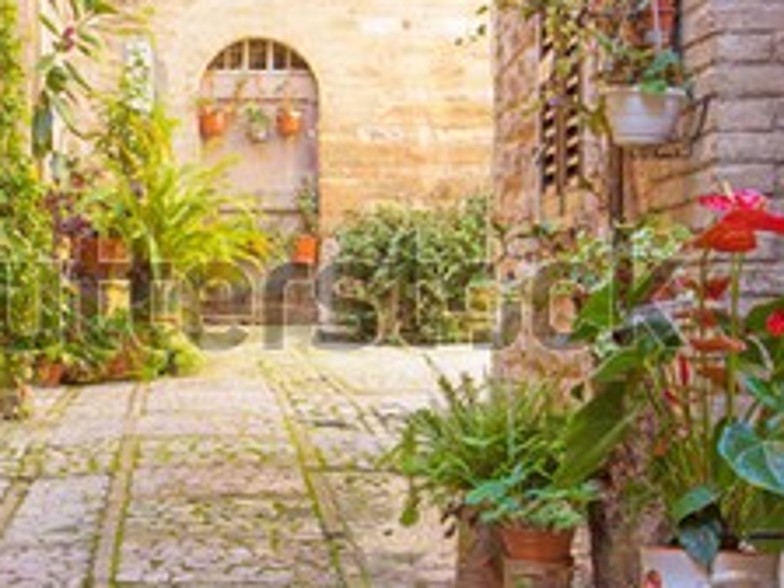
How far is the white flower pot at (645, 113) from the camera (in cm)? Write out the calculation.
Edge pixels: (604, 104), (686, 104)
Physical size ≈ 23.8 cm
Size in the image = 686 − 604 = 82 px
Focal length ≈ 1820 px
Depth = focal length × physical size ÷ size in the image = 1820 × 23.8 ÷ 82 = 528.2 cm
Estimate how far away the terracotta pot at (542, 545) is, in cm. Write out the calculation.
Edge pixels: (500, 540), (572, 548)
Physical size ≈ 21.3 cm
Size in the image = √((572 − 500)² + (548 − 540)²) = 72 px
Depth = focal length × physical size ÷ size in the image = 1820 × 21.3 ÷ 72 = 538.4 cm
